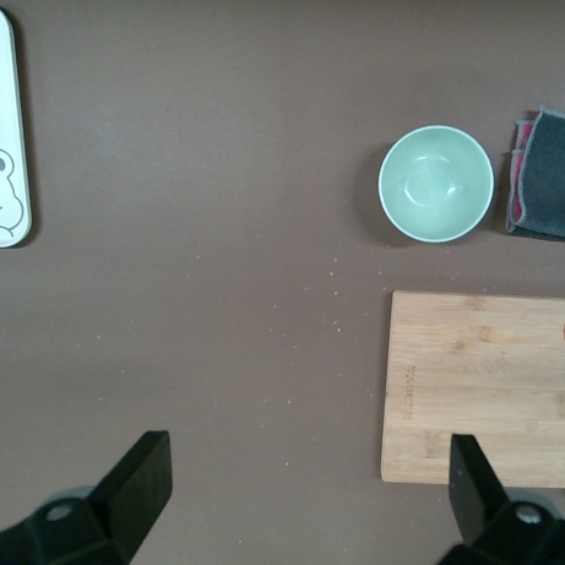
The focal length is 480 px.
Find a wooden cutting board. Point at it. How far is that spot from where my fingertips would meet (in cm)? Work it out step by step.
Where the fingertips would meet: at (314, 445), depth ~ 16.4 cm
Wooden cutting board: at (503, 387), depth ~ 56.5 cm
Forward = object depth - fingertip depth = 56.5 - 16.4 = 40.1 cm
Right of the fingertips ~ 19.8 cm
Down from the fingertips ~ 7.8 cm
Total distance = sqrt(forward**2 + right**2 + down**2) = sqrt(40.1**2 + 19.8**2 + 7.8**2) = 45.4 cm
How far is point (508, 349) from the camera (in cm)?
55.8
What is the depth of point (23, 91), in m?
0.527
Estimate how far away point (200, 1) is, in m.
0.514
